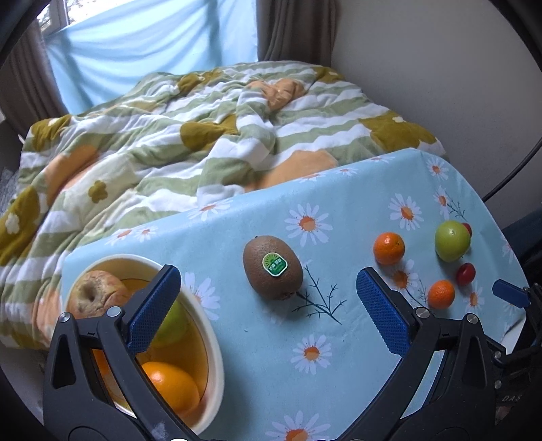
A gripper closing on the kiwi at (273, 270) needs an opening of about 4.7 cm.
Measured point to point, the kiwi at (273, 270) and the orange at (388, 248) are 12.0 cm apart.
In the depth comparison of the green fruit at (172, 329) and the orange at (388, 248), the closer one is the green fruit.
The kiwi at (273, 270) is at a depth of 16.8 cm.
